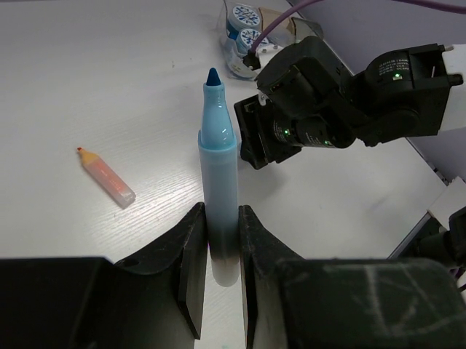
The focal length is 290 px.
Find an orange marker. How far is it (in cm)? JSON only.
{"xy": [95, 165], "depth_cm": 37.3}
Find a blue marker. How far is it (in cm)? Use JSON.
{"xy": [217, 138], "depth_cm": 10.0}
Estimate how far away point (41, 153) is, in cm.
36.6
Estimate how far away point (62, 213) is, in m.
0.344
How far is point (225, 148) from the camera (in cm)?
10.1
